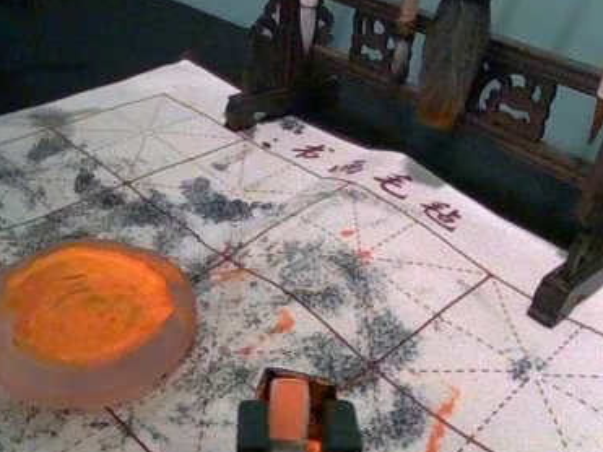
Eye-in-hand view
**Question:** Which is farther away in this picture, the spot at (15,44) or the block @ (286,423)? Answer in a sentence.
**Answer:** When the spot at (15,44) and the block @ (286,423) are compared by camera distance, the farther is the spot at (15,44).

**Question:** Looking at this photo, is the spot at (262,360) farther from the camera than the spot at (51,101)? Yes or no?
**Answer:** no

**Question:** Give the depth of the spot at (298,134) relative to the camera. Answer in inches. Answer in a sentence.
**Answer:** As far as I can tell, the spot at (298,134) is 18.1 inches from the camera.

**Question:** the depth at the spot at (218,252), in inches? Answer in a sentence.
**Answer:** The spot at (218,252) lies at roughly 13.4 inches from the camera.

